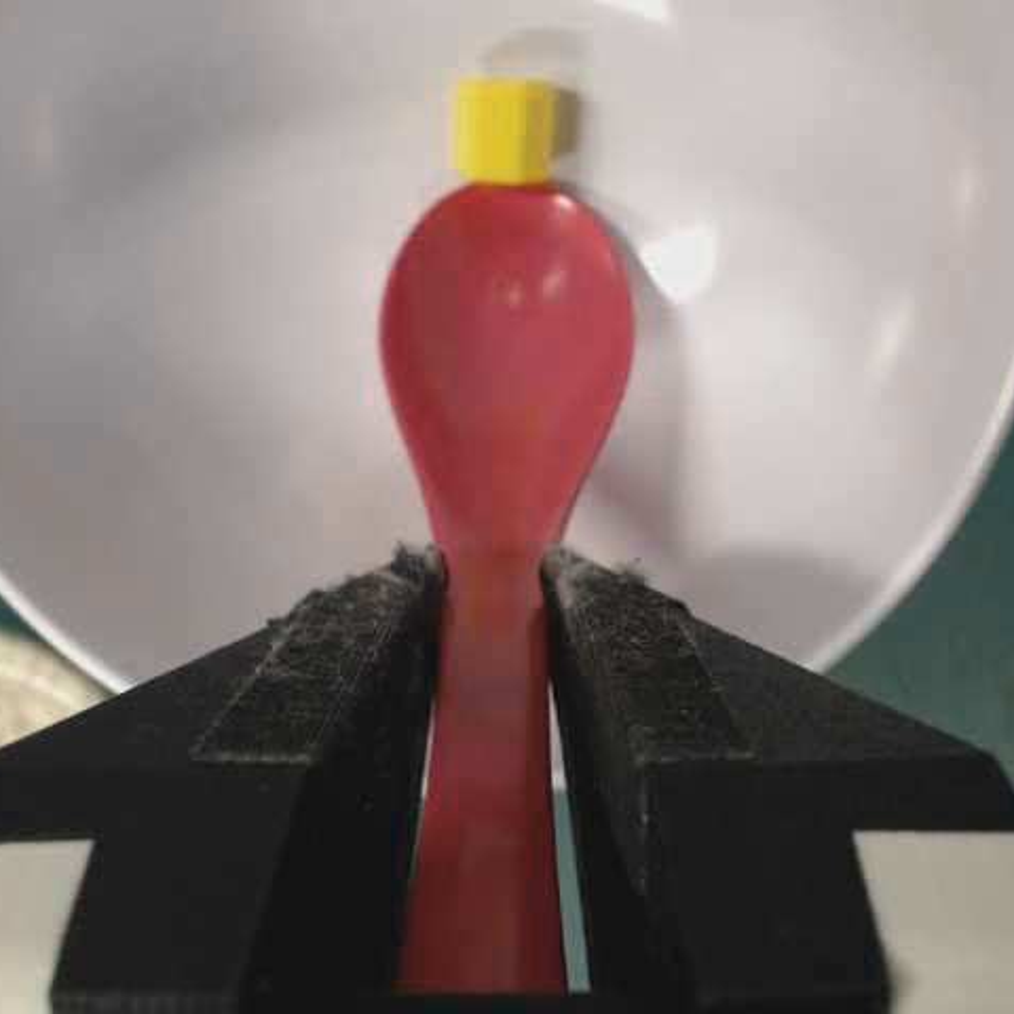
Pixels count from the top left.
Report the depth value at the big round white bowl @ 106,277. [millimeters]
Approximately 208mm
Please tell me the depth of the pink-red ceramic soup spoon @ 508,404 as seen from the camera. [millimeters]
Approximately 185mm
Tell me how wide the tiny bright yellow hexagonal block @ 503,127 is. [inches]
Approximately 0.6in
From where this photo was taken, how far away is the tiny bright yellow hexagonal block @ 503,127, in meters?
Approximately 0.211m
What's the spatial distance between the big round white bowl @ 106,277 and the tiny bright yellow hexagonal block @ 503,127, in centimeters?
Approximately 6.5cm
